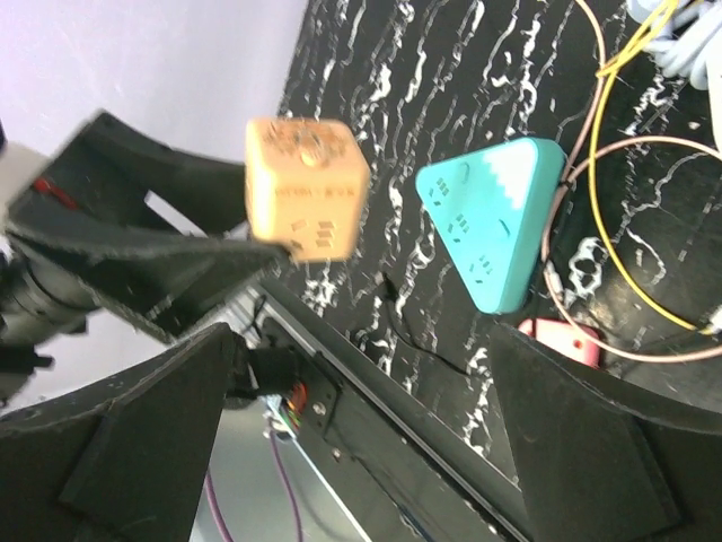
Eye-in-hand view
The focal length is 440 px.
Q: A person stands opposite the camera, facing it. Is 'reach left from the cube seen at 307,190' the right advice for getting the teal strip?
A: yes
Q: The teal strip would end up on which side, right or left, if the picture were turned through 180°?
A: left
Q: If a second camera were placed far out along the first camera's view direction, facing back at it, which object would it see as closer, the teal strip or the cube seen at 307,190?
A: the teal strip
